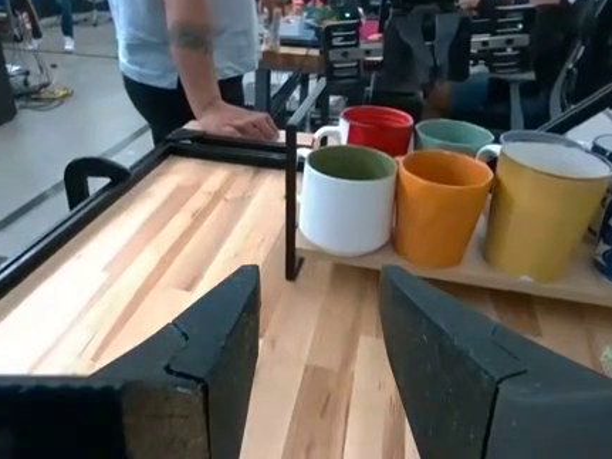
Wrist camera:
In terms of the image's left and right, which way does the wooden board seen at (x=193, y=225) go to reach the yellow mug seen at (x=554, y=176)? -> right
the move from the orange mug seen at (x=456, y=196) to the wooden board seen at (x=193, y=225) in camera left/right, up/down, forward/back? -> left: 27.8 centimetres / down: 3.4 centimetres / forward: 20.0 centimetres
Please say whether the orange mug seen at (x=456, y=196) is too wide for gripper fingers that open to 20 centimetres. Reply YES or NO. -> NO
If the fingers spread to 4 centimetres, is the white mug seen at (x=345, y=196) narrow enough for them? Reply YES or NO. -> NO
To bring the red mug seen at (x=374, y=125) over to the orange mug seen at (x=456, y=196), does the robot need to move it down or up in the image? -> down
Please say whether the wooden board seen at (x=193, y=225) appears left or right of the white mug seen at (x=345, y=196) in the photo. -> left
